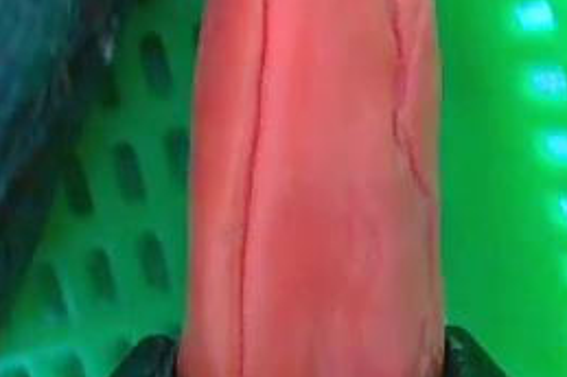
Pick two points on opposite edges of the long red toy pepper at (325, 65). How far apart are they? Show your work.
Real size ≈ 2.3 cm
Edge pixels: (198, 65), (436, 65)
Size in the image = 436 − 198 = 238 px
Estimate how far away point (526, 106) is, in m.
0.09
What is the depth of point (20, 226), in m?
0.08
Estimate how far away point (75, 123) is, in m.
0.09
